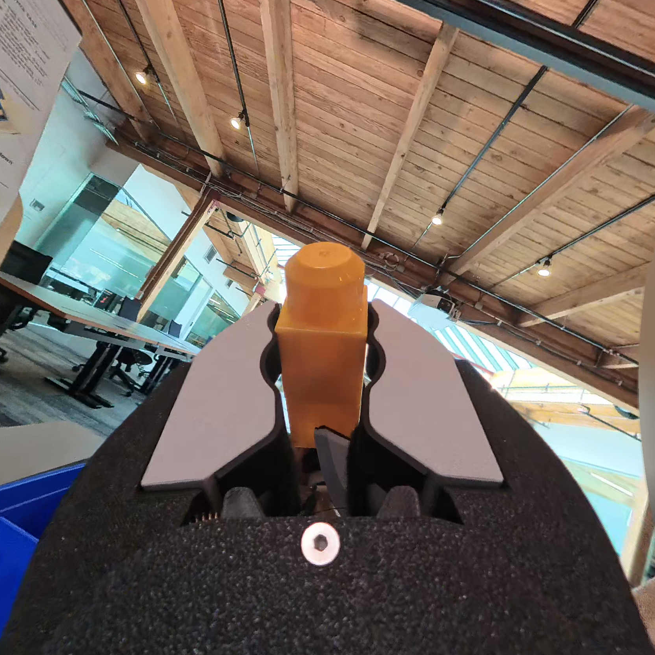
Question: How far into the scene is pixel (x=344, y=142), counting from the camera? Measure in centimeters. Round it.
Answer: 333

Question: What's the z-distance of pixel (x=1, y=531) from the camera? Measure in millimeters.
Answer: 261

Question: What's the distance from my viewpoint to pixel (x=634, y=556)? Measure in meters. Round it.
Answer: 3.76

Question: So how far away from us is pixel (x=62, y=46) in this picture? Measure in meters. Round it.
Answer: 0.38

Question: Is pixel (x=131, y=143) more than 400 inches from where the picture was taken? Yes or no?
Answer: no

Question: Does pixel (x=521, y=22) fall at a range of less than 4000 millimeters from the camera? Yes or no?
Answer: yes

